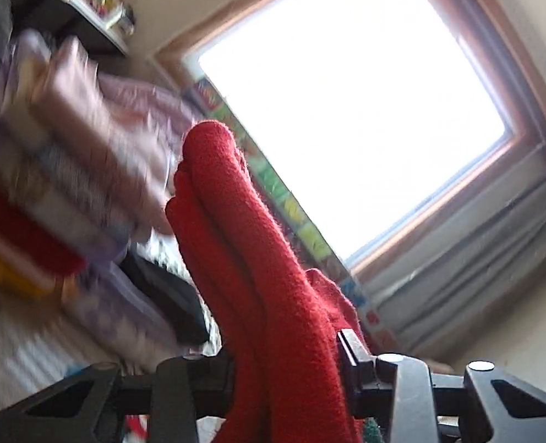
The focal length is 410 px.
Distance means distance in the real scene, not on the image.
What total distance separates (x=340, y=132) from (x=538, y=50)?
49.78 inches

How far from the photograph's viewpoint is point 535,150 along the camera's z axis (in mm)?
2046

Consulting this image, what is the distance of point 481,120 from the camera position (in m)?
2.111

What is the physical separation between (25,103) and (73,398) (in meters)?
0.302

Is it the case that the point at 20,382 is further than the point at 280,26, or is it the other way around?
the point at 280,26

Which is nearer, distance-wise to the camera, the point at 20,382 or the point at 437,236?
the point at 20,382

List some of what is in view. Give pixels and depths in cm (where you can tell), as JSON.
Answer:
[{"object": "window", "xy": [348, 84]}, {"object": "red sweater", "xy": [271, 287], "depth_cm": 11.1}]

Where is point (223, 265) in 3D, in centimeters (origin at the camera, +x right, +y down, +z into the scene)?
(-1.5, 1.3, 12.0)

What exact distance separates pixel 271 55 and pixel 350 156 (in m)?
0.653

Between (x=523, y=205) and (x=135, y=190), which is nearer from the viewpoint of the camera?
(x=135, y=190)

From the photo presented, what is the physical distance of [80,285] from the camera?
0.486 meters

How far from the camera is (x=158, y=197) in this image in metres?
0.425

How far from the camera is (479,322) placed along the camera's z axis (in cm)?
213.9

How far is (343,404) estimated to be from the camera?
9.6 centimetres

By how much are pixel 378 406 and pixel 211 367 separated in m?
0.046

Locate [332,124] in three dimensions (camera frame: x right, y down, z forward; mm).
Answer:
(295, -493, 2019)

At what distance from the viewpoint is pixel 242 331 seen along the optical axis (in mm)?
113

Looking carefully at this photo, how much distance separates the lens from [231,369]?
10.5cm
